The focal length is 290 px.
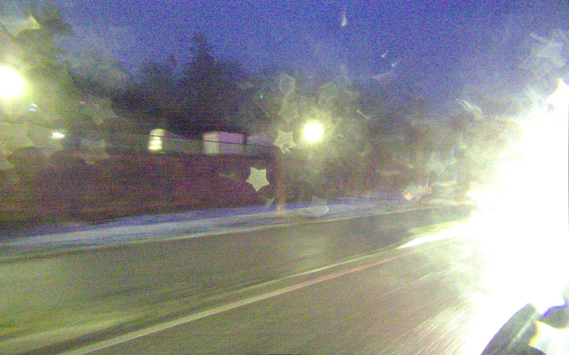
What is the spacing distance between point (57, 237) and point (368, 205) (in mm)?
14650

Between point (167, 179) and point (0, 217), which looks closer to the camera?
point (0, 217)

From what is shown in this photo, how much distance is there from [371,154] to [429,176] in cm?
643

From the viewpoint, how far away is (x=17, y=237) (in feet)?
25.2

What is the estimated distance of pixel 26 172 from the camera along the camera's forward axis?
1239 centimetres

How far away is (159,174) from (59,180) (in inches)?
193

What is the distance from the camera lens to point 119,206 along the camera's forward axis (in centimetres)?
1519

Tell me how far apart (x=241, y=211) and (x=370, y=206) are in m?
7.61

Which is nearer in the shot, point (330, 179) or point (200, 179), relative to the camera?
point (200, 179)

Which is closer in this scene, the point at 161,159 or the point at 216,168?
the point at 161,159

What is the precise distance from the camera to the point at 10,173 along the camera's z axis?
39.2 ft

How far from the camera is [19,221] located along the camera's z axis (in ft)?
36.9

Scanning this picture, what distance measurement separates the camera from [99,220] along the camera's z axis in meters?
11.6

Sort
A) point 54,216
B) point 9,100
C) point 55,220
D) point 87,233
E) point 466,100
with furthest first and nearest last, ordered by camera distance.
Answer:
point 9,100
point 466,100
point 54,216
point 55,220
point 87,233

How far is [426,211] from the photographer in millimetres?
11879

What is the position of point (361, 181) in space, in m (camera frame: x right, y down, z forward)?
(8.17, 0.74, 29.57)

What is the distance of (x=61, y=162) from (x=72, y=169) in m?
0.53

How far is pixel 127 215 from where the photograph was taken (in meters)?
13.2

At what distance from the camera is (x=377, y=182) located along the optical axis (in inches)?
1169

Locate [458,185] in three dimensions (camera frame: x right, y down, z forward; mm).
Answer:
(18477, 1131, 30657)

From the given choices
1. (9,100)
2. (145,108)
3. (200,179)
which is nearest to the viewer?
(200,179)

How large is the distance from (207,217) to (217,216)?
740mm

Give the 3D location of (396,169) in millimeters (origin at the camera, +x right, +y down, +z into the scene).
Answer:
(12324, -525, 31191)
